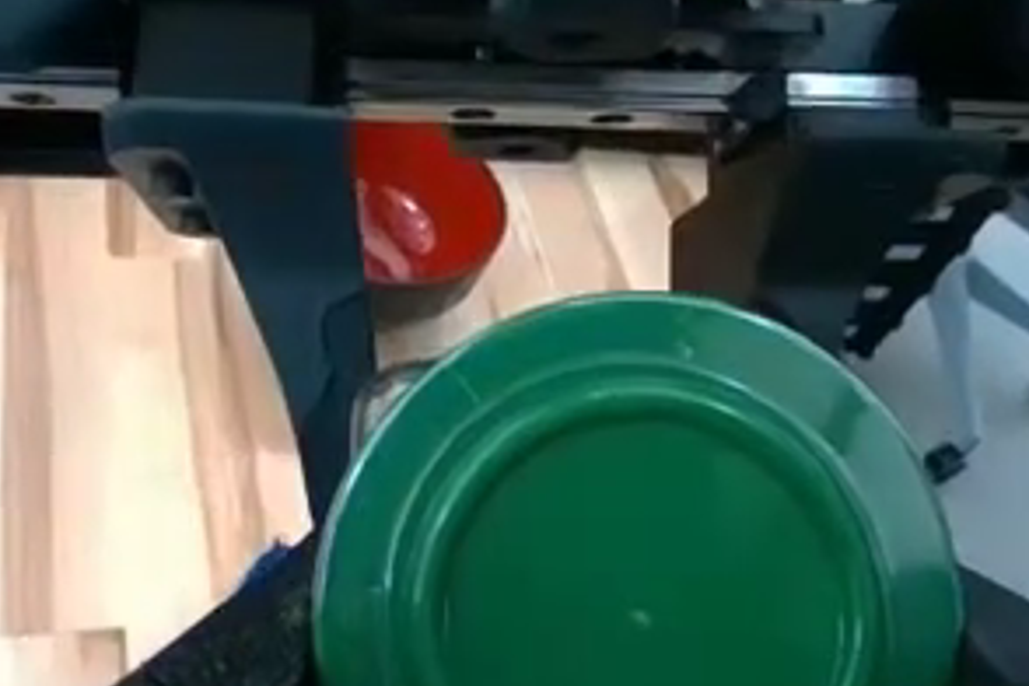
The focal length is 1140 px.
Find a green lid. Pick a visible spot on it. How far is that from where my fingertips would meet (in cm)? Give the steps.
Where the fingertips would meet: at (591, 571), depth: about 11.0 cm
Green lid: at (635, 621), depth: about 7.7 cm
Forward = object depth - fingertip depth = 7.7 - 11.0 = -3.3 cm
Right of the fingertips: about 0.0 cm
Down from the fingertips: about -0.2 cm
Total distance = sqrt(forward^2 + right^2 + down^2) = sqrt((-3.3)^2 + 0.0^2 + (-0.2)^2) = 3.3 cm
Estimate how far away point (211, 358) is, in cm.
50.3
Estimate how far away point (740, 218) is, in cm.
16.4
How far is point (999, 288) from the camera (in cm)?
214.7
